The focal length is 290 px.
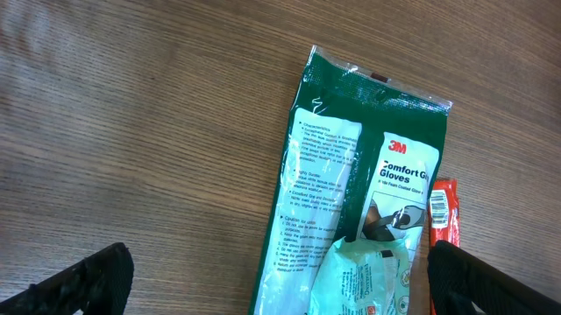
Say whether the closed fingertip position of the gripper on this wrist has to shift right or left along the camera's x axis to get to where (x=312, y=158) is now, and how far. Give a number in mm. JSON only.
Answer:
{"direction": "right", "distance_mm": 22}

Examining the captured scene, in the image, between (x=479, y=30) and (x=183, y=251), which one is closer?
(x=183, y=251)

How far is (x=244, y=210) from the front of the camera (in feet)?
0.668

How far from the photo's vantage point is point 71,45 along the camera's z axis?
17.4 cm

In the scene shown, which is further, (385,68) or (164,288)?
(385,68)

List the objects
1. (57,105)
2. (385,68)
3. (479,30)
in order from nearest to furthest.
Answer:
(57,105) < (385,68) < (479,30)

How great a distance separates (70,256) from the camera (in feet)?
0.576

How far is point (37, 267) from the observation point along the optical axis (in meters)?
0.171

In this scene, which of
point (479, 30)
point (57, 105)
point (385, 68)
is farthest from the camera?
point (479, 30)

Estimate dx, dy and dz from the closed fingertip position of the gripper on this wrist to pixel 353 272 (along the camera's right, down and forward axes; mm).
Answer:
(45, 38, 82)

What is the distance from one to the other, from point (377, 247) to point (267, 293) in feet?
0.269

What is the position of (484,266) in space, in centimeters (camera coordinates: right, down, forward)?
(5.2, 2.8, 7.3)

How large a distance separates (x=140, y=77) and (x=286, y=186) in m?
0.120

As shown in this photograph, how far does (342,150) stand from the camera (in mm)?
206

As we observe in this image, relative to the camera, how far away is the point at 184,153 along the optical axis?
0.192 meters

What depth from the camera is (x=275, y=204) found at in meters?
0.197

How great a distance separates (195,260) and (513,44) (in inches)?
13.37

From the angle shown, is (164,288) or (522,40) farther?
(522,40)

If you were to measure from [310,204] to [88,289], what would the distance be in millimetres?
146

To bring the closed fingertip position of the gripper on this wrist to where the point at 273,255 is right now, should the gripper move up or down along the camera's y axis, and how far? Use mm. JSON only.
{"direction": "down", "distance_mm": 32}

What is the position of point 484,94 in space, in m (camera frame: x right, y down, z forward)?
(0.186, -0.059, 0.259)

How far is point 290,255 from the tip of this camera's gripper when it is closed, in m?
0.106

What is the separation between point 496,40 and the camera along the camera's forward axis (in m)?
0.262

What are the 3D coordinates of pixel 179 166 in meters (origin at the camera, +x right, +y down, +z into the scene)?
(-0.069, 0.006, 0.192)

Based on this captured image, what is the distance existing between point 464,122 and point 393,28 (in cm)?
10.6

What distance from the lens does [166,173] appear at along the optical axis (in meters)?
0.190

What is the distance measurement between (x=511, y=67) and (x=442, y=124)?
0.111m
